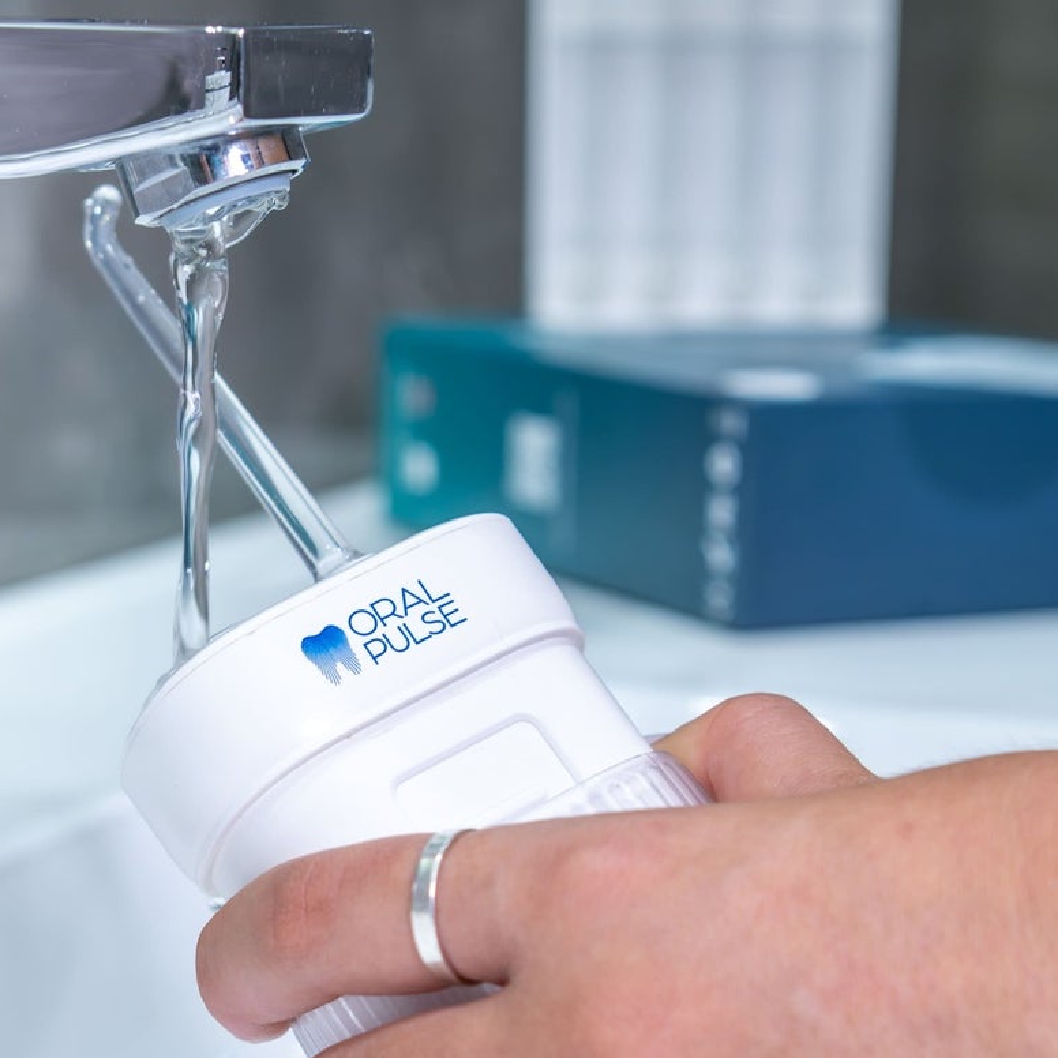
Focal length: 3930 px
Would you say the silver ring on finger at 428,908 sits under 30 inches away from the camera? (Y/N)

Y

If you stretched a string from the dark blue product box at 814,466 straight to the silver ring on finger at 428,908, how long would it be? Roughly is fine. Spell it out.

fifteen inches

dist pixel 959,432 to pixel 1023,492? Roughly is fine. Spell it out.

one inch

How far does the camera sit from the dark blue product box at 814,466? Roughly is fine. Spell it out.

thirty-three inches

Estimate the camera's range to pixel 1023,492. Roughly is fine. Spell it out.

thirty-four inches

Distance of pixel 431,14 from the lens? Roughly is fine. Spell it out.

forty-two inches

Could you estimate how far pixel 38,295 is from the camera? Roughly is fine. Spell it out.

thirty-five inches

